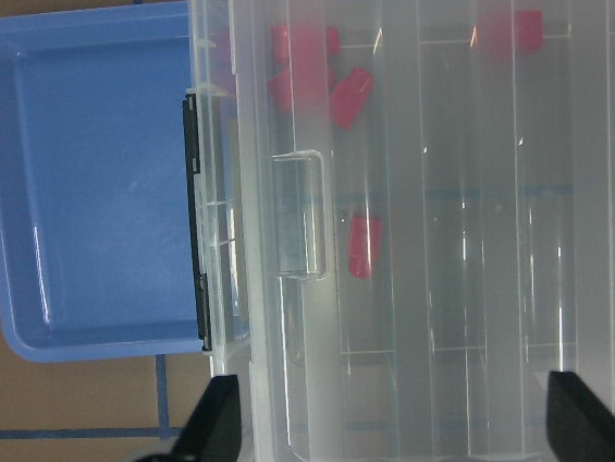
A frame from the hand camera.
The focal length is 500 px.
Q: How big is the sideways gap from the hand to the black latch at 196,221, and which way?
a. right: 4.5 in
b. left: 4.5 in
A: b. left: 4.5 in
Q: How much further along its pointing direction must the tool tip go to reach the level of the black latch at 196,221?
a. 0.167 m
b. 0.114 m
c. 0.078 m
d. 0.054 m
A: a. 0.167 m
